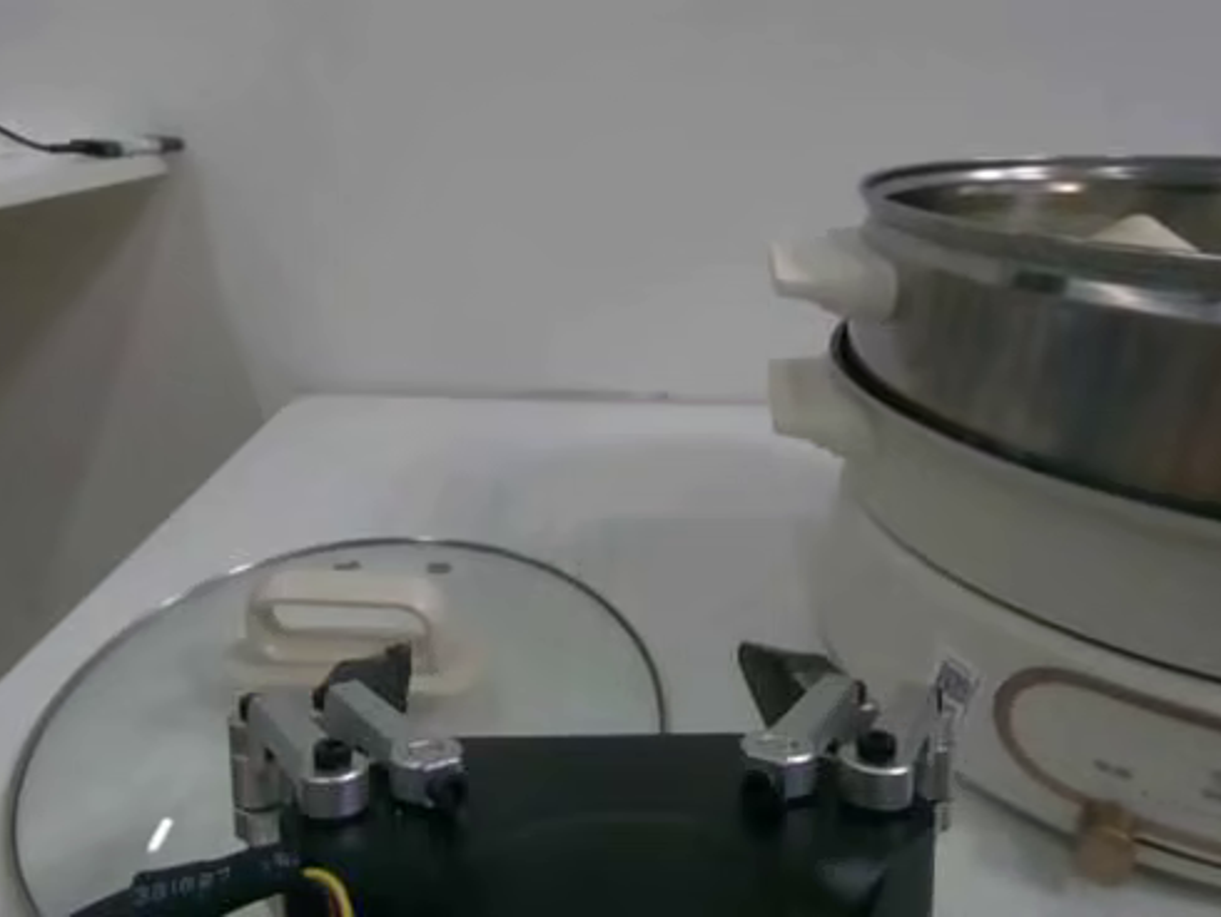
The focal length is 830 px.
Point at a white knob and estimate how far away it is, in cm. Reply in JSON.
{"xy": [831, 272], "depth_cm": 32.6}
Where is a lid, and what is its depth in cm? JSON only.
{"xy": [120, 778], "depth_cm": 35.1}
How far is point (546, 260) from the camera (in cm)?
69.8
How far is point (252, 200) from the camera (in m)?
0.71
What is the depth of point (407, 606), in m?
0.35
